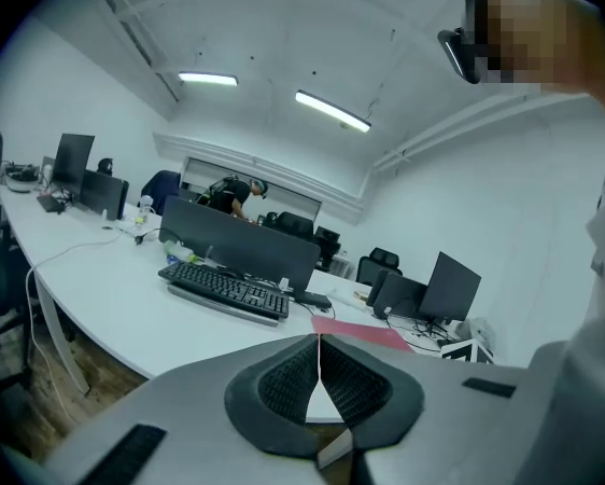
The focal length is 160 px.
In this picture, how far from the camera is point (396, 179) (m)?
I'd estimate 2.835 m.
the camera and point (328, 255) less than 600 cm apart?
Yes.
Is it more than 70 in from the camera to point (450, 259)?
No.
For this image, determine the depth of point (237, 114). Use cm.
I'd say 322.0 cm.
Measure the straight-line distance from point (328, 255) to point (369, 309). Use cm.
roughly 225.0 cm
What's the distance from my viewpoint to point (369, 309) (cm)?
83.7 cm, roughly.
